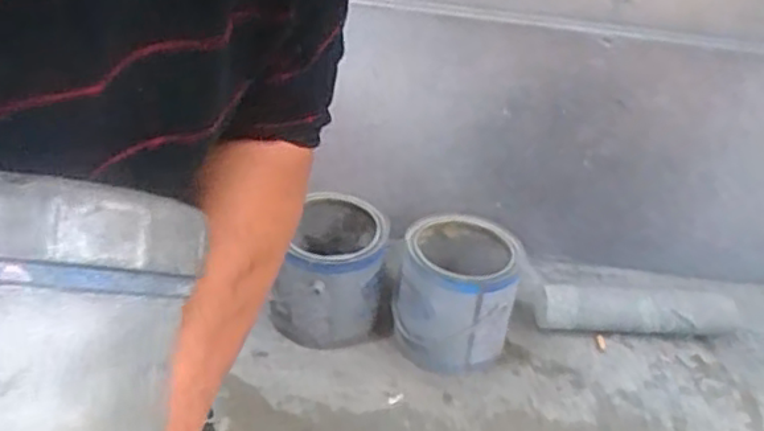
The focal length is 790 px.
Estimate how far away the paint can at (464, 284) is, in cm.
105.8
